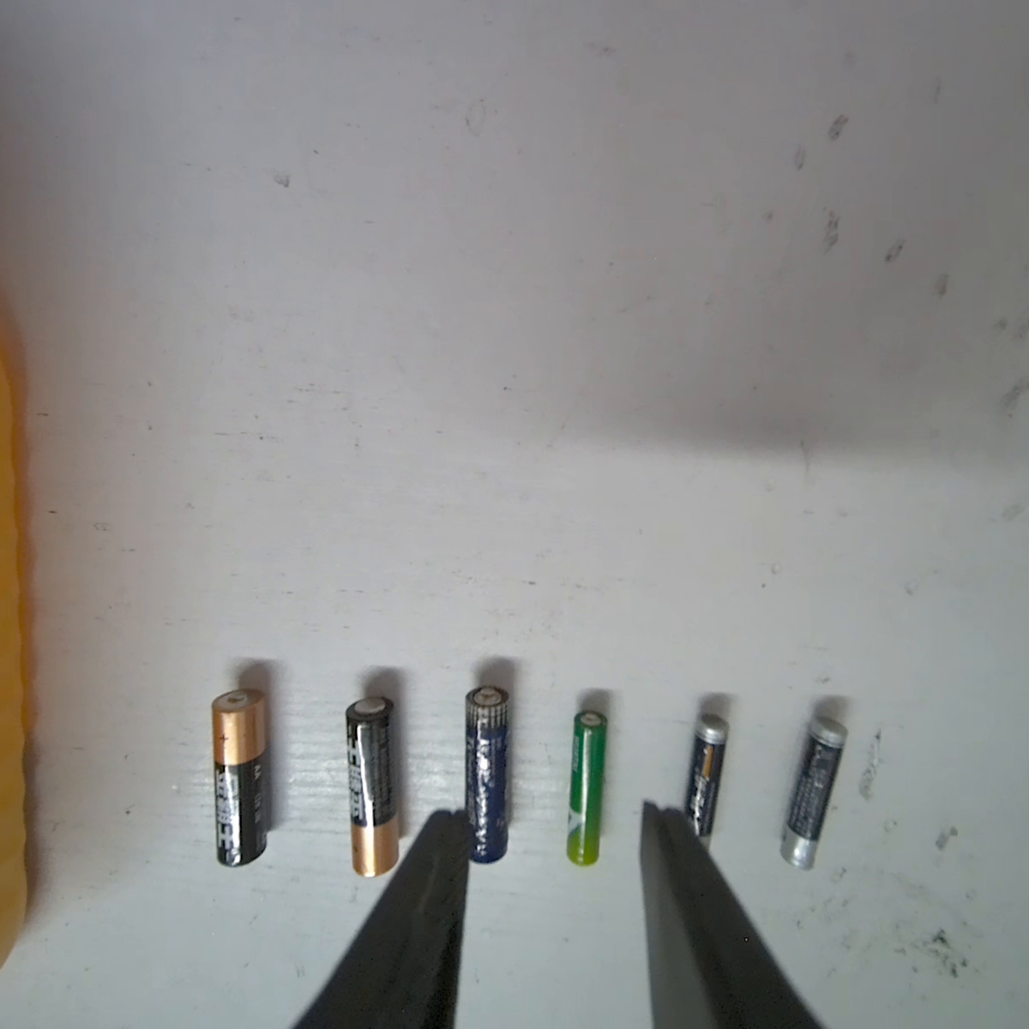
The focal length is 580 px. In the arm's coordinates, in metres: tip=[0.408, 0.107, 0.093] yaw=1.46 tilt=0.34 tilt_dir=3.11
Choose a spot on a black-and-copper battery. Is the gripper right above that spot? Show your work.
Black-and-copper battery: pixel (242, 705)
Where the gripper would land: (556, 655)
Offset right in the picture ≈ -0.092 m
Offset up in the picture ≈ -0.013 m
Picture right, in the arm's axes = (cos(yaw), sin(yaw)) = (cos(1.46), sin(1.46)) = (0.111, 0.994)
Picture up, in the arm's axes = (-sin(yaw), cos(yaw)) = (-0.994, 0.111)
Move = offset right · picture right + offset up · picture up = -0.092 · (0.111, 0.994) + (-0.013) · (-0.994, 0.111) = (0.003, -0.093) m
Target = tip + move = (0.408, 0.107) + (0.003, -0.093) = (0.411, 0.014) m
Distance to move = √(0.003² + (-0.093)²) = 0.093 m
Lined up (within 0.02 m)? 0.093 ≥ 0.02, so no
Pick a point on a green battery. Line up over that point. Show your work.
Green battery: pixel (590, 723)
Where the gripper would land: (556, 655)
Offset right in the picture ≈ 0.011 m
Offset up in the picture ≈ -0.017 m
Picture right, in the arm's axes = (cos(yaw), sin(yaw)) = (cos(1.46), sin(1.46)) = (0.111, 0.994)
Picture up, in the arm's axes = (-sin(yaw), cos(yaw)) = (-0.994, 0.111)
Move = offset right · picture right + offset up · picture up = 0.011 · (0.111, 0.994) + (-0.017) · (-0.994, 0.111) = (0.018, 0.009) m
Target = tip + move = (0.408, 0.107) + (0.018, 0.009) = (0.426, 0.116) m
Distance to move = √(0.018² + 0.009²) = 0.02012 m
Already lined up (within 0.02 m)? 0.02012 ≥ 0.02, so no
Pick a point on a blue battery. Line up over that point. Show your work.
Blue battery: pixel (488, 701)
Where the gripper would land: (556, 655)
Offset right in the picture ≈ -0.019 m
Offset up in the picture ≈ -0.010 m
Picture right, in the arm's axes = (cos(yaw), sin(yaw)) = (cos(1.46), sin(1.46)) = (0.111, 0.994)
Picture up, in the arm's axes = (-sin(yaw), cos(yaw)) = (-0.994, 0.111)
Move = offset right · picture right + offset up · picture up = -0.019 · (0.111, 0.994) + (-0.010) · (-0.994, 0.111) = (0.008, -0.020) m
Target = tip + move = (0.408, 0.107) + (0.008, -0.020) = (0.416, 0.087) m
Distance to move = √(0.008² + (-0.020)²) = 0.022 m
Already lined up (within 0.02 m)? 0.022 ≥ 0.02, so no
